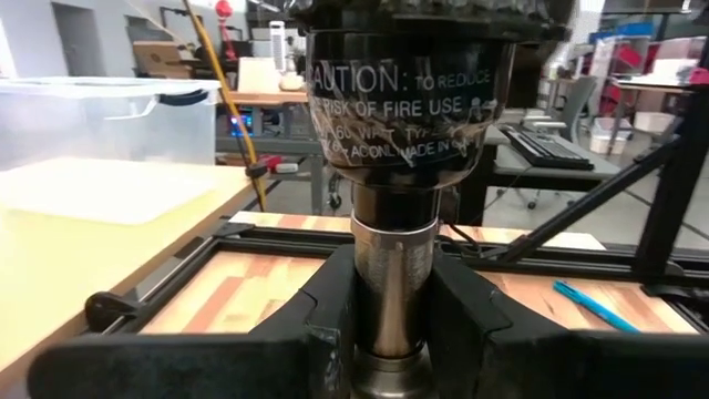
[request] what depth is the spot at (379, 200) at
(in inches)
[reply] That's 3.1 inches.
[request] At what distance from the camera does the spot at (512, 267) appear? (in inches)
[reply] 20.0 inches or so.
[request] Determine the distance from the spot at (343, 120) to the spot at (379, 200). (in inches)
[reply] roughly 0.8 inches
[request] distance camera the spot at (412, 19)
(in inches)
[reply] The depth is 2.4 inches.
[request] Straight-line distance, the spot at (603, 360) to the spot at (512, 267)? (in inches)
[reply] Somewhere around 20.2 inches.
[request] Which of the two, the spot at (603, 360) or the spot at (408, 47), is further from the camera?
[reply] Looks like the spot at (408, 47).
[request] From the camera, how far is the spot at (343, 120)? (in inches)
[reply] Maybe 2.8 inches.
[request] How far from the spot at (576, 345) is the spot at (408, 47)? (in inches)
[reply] Best guess: 2.1 inches.
